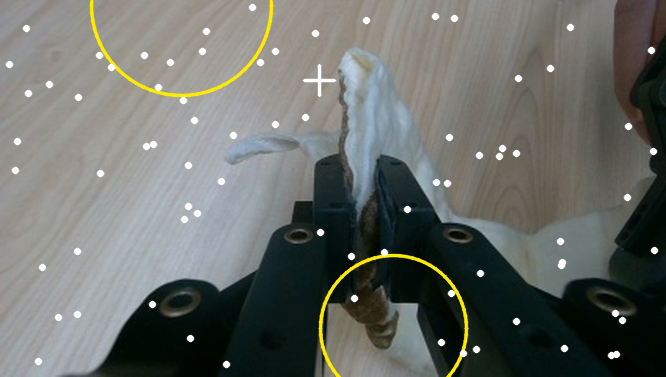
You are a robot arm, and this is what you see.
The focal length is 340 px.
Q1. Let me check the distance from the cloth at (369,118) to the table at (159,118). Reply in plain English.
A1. Measured point to point, the cloth at (369,118) and the table at (159,118) are 6.0 inches apart.

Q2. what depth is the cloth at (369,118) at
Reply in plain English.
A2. Along the camera's viewing axis, the cloth at (369,118) is 4.4 inches out.

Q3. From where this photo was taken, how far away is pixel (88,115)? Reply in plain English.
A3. Pixel (88,115) lies at roughly 8.1 inches from the camera.

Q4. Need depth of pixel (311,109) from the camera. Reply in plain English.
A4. By my estimate, pixel (311,109) is 8.4 inches from the camera.

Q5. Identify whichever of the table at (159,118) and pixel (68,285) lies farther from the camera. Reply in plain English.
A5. Given the table at (159,118) and pixel (68,285), the farther one from the lens is the table at (159,118).

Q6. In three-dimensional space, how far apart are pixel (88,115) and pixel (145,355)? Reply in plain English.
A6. Pixel (145,355) lies at a distance from pixel (88,115) of about 8.2 inches.

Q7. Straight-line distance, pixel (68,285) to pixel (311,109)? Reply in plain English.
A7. Straight-line distance, pixel (68,285) to pixel (311,109): 6.2 inches.

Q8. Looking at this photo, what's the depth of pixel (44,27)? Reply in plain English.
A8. The estimated depth of pixel (44,27) from the camera is 9.2 inches.

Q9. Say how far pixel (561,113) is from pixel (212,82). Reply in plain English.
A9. As the crow flies, pixel (561,113) to pixel (212,82) is 8.9 inches.

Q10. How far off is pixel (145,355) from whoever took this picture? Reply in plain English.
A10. The camera sees pixel (145,355) at a depth of 1.9 inches.

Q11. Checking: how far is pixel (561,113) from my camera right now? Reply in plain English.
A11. Along the camera's viewing axis, pixel (561,113) is 8.6 inches out.

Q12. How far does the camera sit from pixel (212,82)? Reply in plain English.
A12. By my estimate, pixel (212,82) is 8.6 inches from the camera.

